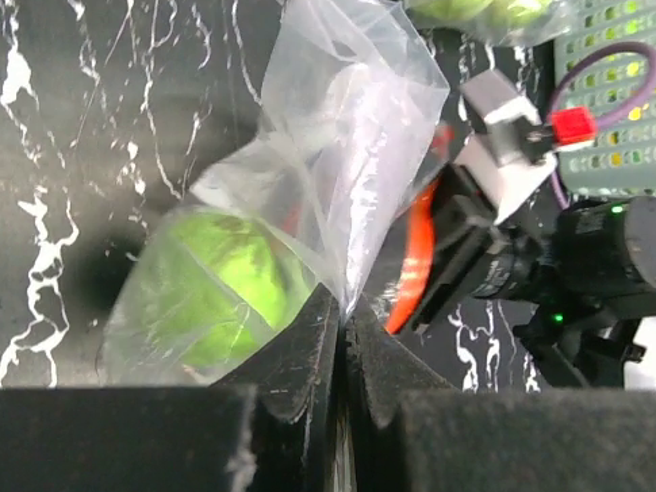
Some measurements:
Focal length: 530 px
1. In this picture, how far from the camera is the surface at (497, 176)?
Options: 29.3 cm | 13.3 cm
29.3 cm
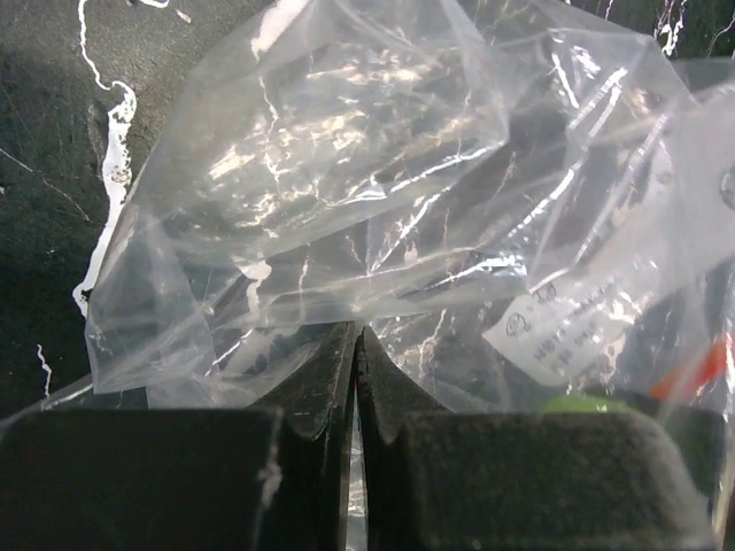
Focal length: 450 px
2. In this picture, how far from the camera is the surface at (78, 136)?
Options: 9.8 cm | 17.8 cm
9.8 cm
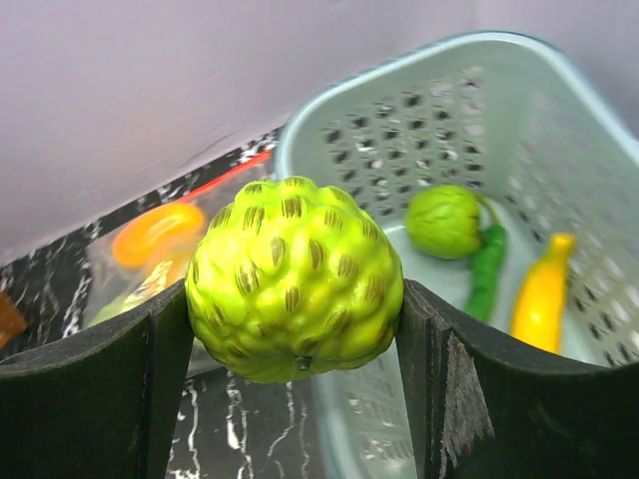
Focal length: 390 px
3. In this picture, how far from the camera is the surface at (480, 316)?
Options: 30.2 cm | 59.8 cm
30.2 cm
